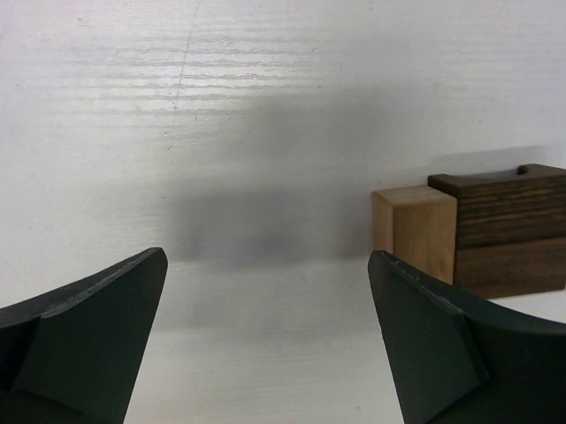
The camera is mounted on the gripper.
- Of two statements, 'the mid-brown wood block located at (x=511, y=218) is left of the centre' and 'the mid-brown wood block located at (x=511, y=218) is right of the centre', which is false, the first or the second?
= the first
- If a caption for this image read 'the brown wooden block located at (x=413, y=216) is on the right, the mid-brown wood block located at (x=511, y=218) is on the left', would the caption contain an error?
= yes
